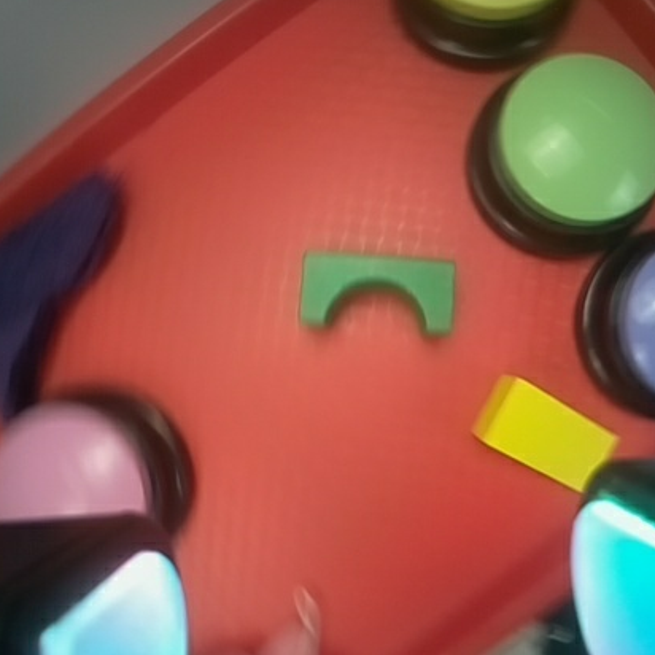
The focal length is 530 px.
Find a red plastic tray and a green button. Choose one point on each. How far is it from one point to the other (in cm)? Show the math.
Red plastic tray: at (291, 127), depth ≈ 24.3 cm
Green button: at (585, 132), depth ≈ 20.5 cm
Gap in the image plane ≈ 12.5 cm
Depth gap = 24.3 - 20.5 = 3.8 cm
Straight-line distance = √(gap in the image plane² + depth gap²) = √(12.5² + 3.8²) = 13.1 cm
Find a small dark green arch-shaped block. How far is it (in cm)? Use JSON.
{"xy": [334, 275], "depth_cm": 20.9}
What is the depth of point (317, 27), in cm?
24.5
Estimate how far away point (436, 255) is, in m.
0.240
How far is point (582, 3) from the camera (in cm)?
24.4
